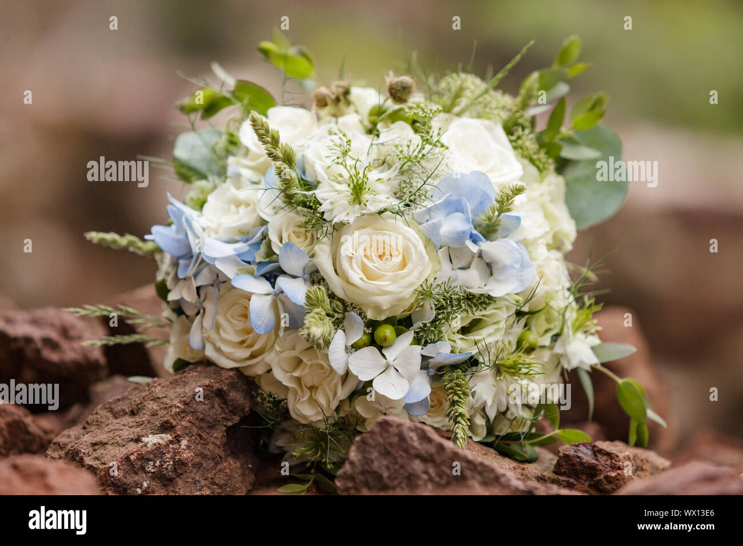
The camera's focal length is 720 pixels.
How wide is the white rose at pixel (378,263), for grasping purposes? Roughly 56 millimeters.
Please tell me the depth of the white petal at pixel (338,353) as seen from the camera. 327 millimeters, roughly.
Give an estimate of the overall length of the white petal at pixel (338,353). My estimate is 20 millimeters.
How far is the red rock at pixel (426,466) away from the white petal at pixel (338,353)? It's about 65 millimeters.
